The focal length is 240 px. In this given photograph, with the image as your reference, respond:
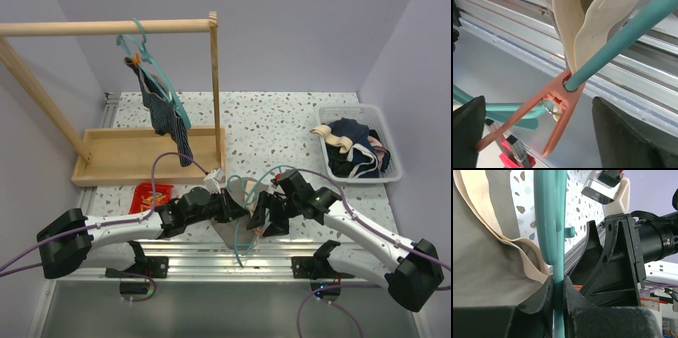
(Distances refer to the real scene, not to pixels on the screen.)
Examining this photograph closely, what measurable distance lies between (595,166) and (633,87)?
0.891 feet

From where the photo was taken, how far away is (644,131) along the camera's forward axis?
94 mm

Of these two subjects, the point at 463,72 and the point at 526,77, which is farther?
the point at 463,72

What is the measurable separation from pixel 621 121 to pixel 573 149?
15.74 inches

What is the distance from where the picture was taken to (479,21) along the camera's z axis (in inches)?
14.21

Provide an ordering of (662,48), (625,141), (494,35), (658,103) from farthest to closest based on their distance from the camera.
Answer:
(494,35) → (658,103) → (662,48) → (625,141)

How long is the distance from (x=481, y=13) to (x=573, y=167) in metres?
0.403

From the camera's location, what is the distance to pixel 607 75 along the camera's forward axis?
26.5 centimetres

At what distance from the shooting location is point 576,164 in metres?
0.548

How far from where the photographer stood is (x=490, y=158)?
225.2 cm

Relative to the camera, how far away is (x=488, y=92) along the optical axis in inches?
23.96

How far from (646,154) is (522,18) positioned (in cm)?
25.0

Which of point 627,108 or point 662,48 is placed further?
point 627,108

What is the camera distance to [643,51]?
0.714ft

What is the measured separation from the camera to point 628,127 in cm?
9.6

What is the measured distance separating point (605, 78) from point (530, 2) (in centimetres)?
12.1

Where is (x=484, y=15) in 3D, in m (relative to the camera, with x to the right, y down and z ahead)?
(-0.120, -0.101, 0.341)

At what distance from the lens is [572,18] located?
0.432 feet

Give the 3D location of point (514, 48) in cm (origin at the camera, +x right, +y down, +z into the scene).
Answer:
(-7.6, -5.2, 34.9)

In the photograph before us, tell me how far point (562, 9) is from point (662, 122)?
0.182m

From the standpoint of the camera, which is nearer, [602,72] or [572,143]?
[602,72]

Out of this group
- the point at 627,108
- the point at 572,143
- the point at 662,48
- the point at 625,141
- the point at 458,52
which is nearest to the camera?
the point at 625,141

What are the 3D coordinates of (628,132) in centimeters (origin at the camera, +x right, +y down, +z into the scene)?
(2.2, 1.7, 9.0)
